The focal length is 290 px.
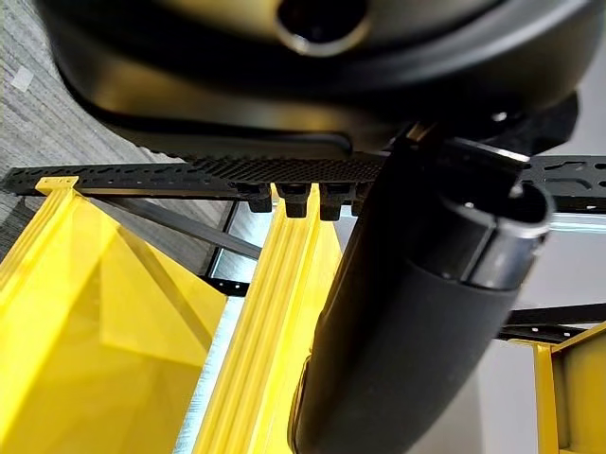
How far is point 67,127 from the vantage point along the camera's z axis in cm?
59.6

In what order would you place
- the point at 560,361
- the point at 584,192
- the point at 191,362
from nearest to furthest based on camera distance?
the point at 584,192, the point at 560,361, the point at 191,362

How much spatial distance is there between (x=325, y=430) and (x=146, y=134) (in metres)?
0.084

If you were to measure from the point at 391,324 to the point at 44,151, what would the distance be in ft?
2.524

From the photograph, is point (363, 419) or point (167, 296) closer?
point (363, 419)

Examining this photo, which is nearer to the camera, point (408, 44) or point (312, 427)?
point (408, 44)

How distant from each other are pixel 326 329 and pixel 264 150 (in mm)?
46

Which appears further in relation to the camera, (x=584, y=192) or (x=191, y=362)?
(x=191, y=362)

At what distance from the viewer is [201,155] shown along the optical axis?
0.071m

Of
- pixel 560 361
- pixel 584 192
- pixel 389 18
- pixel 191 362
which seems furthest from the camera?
pixel 191 362

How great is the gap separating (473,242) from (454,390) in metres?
0.035

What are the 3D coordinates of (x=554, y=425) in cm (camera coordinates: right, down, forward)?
(39.8, 31.0, 46.8)

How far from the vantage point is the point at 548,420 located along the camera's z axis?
0.471m

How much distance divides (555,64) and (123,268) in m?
0.600

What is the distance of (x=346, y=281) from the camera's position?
0.068 m

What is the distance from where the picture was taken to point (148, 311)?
55.9 cm

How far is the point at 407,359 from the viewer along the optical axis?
62 millimetres

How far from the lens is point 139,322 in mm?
543

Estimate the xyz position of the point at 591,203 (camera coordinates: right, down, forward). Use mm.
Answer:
(213, -27, 218)

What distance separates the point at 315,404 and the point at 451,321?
0.044 meters

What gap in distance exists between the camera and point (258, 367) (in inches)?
9.14

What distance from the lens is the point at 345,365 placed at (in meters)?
0.067

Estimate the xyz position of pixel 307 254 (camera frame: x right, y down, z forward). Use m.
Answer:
(-0.008, 0.016, 0.282)
